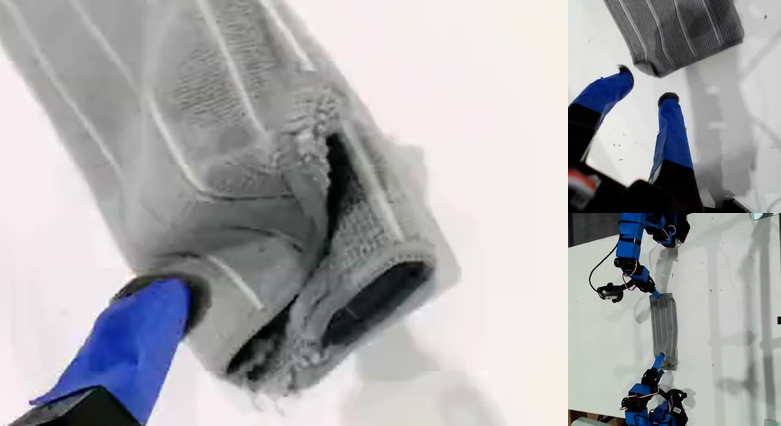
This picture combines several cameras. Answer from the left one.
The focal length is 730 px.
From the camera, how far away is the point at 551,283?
171 mm

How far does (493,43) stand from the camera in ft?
0.564

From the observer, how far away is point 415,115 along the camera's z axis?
0.182 m

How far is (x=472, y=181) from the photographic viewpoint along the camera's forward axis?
177 millimetres

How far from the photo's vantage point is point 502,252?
0.576ft

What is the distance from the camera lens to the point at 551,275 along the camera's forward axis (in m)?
0.171

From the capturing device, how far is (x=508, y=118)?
17.2cm

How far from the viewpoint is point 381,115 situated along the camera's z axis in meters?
0.185
